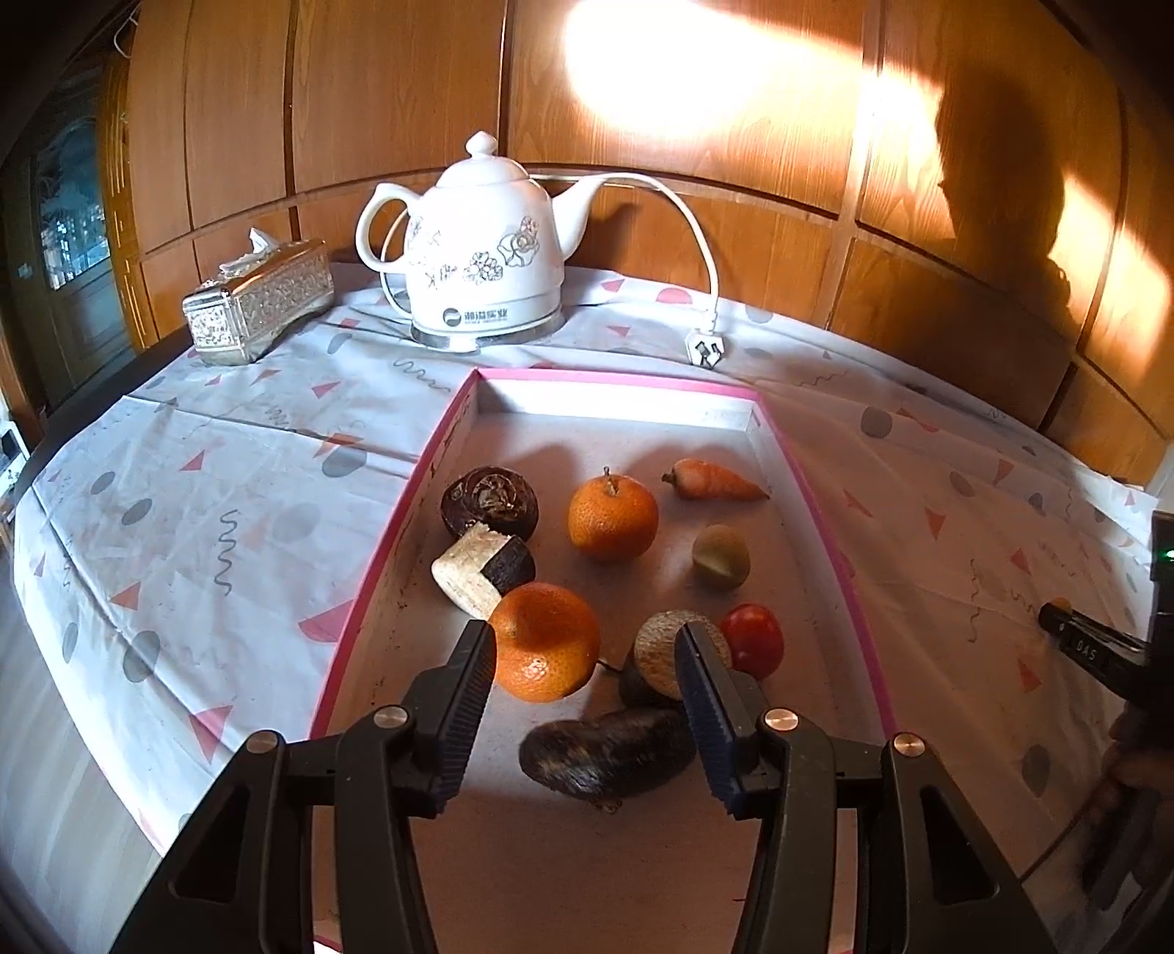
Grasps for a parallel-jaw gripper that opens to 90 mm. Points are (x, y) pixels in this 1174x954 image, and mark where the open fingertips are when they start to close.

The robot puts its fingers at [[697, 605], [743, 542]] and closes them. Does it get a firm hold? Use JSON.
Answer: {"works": true}

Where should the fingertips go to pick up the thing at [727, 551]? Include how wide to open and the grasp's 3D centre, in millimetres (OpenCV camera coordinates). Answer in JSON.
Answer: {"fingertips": [[683, 617], [745, 529]], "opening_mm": 66, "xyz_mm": [62, 26, 197]}

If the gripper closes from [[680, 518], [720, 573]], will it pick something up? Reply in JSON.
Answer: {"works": false, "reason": "misses"}

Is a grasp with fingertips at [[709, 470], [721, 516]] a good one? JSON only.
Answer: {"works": true}

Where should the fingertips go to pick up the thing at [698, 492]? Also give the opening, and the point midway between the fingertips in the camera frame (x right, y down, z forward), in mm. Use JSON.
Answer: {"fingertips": [[693, 529], [721, 462]], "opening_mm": 62, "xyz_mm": [68, -10, 235]}

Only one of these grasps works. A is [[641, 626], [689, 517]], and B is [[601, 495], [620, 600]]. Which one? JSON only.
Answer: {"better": "B", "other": "slips"}

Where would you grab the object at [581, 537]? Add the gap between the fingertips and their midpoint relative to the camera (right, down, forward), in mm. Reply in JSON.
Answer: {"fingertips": [[537, 520], [686, 561]], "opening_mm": 71, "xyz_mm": [13, 13, 202]}

